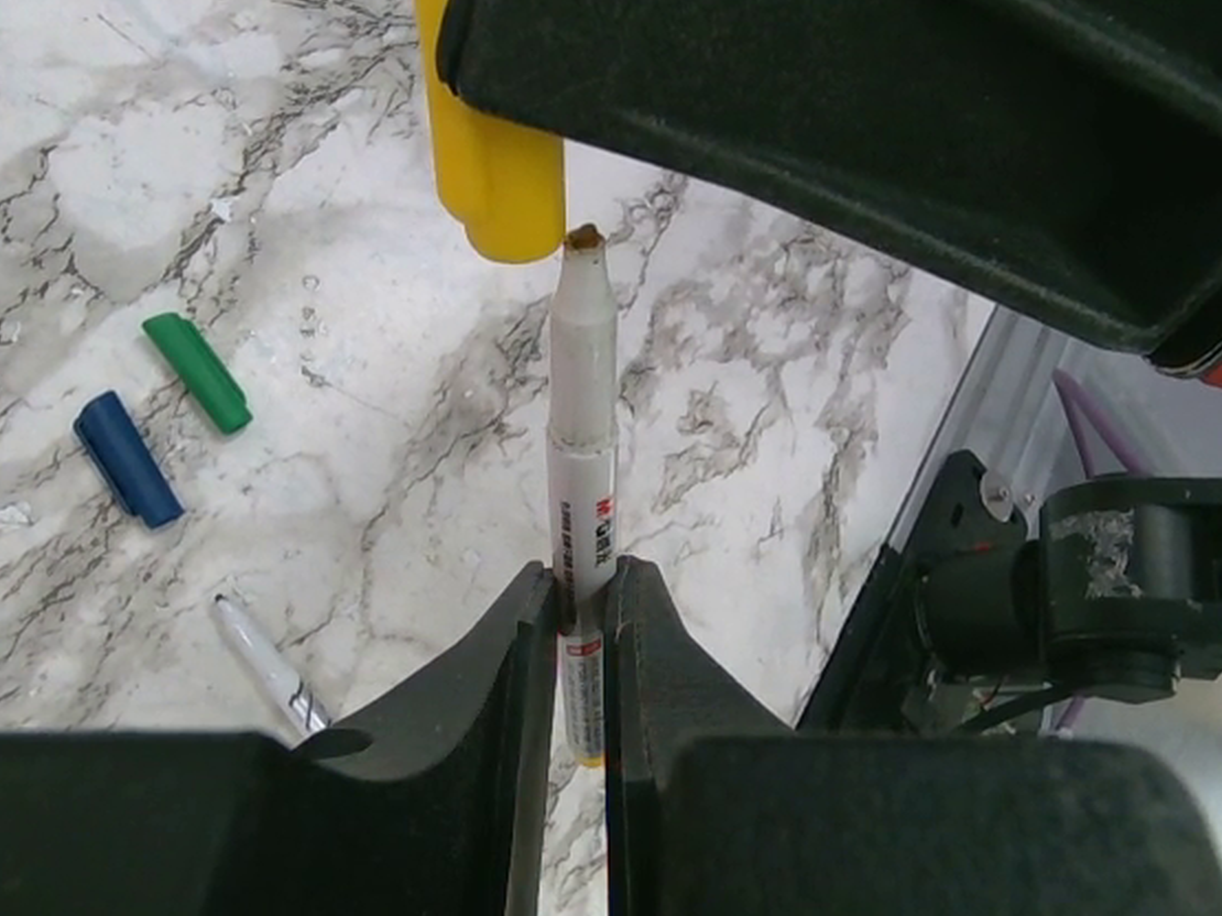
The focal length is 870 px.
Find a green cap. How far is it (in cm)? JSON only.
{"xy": [197, 371], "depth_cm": 27.0}
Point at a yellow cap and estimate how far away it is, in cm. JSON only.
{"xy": [492, 144], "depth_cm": 8.1}
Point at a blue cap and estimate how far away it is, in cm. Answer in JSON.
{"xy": [128, 459], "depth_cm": 25.3}
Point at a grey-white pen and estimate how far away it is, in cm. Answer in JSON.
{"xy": [582, 430], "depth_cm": 11.4}
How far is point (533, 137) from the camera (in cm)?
8.2
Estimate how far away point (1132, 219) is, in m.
0.093
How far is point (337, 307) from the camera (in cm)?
31.1
